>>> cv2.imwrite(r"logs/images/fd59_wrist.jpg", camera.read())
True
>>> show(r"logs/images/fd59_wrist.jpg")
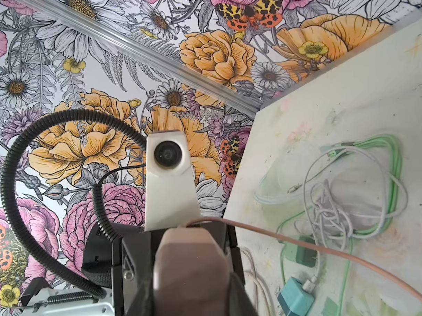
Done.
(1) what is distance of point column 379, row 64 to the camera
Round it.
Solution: 43 centimetres.
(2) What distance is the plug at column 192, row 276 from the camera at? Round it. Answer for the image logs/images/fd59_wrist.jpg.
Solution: 8 centimetres.
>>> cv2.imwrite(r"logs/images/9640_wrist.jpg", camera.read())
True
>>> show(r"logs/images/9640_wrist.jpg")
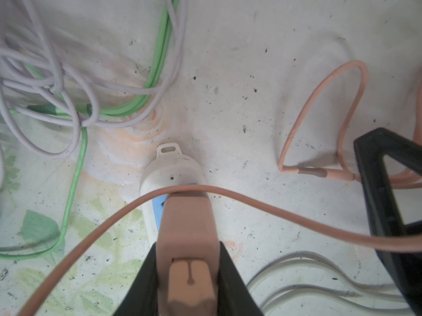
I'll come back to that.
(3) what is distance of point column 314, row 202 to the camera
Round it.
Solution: 20 centimetres.
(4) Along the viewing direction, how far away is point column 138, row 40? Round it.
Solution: 12 centimetres.
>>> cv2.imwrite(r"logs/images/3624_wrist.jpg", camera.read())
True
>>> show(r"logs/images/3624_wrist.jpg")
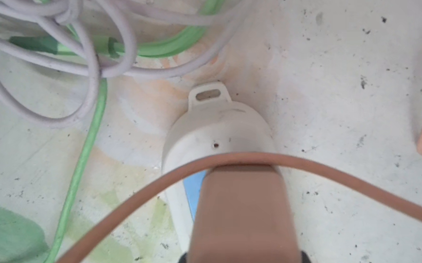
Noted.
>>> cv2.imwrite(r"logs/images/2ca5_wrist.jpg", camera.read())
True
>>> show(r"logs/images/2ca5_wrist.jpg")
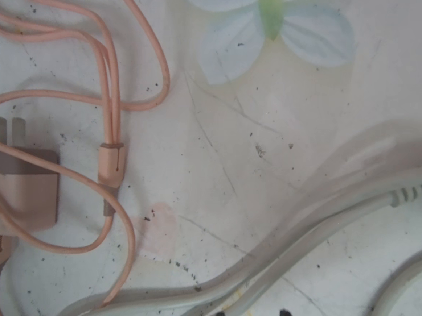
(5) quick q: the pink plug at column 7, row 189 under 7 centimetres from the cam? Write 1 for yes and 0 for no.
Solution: 0
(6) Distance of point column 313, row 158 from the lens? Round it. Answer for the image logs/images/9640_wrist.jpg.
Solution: 18 centimetres.
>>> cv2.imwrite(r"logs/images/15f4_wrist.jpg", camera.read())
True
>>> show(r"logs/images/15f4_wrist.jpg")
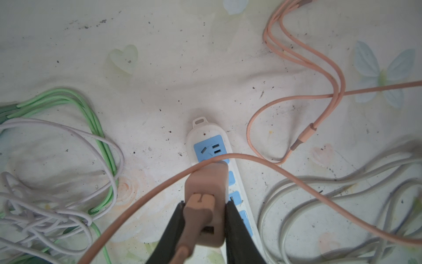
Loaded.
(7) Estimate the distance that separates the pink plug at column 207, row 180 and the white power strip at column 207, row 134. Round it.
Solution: 8 centimetres.
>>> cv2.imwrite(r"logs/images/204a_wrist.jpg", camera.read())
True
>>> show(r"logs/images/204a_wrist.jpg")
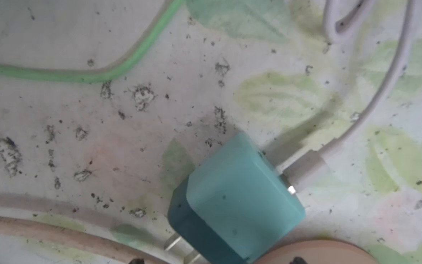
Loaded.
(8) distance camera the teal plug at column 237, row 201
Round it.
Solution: 9 centimetres.
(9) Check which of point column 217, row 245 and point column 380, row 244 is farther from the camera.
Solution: Point column 380, row 244.
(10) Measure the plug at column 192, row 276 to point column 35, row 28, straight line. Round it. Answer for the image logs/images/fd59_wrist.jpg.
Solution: 98 centimetres.
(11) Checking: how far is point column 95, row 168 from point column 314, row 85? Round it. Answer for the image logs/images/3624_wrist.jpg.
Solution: 12 centimetres.
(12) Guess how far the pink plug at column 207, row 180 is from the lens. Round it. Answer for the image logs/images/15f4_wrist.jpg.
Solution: 9 centimetres.
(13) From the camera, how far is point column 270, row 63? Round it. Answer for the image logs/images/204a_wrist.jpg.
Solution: 11 centimetres.
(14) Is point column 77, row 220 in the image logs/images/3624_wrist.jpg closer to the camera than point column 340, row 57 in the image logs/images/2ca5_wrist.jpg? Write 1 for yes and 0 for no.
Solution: 0
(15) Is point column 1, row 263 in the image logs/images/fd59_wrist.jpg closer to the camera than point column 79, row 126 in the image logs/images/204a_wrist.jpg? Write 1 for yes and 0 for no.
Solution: 0
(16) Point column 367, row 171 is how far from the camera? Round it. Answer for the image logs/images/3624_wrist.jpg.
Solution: 17 centimetres.
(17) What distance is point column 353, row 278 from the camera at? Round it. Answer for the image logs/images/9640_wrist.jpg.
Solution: 25 centimetres.
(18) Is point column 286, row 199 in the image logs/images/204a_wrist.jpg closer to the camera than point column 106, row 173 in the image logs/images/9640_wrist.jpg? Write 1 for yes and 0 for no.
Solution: 1
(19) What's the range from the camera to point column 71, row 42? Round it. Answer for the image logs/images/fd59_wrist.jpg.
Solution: 76 centimetres.
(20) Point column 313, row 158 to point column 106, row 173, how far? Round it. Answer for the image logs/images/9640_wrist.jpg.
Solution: 19 centimetres.
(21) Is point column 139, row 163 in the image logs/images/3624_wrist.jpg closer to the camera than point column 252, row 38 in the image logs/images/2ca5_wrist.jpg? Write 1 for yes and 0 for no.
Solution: 0
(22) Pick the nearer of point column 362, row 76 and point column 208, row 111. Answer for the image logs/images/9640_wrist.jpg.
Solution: Point column 208, row 111.
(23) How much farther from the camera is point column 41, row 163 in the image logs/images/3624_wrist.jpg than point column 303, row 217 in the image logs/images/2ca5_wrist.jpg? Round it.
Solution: 4 centimetres.
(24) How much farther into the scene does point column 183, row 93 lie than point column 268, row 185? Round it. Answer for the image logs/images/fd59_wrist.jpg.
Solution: 25 centimetres.
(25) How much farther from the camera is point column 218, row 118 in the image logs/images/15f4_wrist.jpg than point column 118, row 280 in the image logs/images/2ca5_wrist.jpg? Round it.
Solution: 4 centimetres.
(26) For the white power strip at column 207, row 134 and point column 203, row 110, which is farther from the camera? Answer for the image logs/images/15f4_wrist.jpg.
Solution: Point column 203, row 110.
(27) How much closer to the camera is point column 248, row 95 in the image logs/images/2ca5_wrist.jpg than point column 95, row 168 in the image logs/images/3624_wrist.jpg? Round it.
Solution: 3 centimetres.
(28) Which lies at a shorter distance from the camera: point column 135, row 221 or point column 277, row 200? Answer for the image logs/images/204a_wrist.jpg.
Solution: Point column 277, row 200.
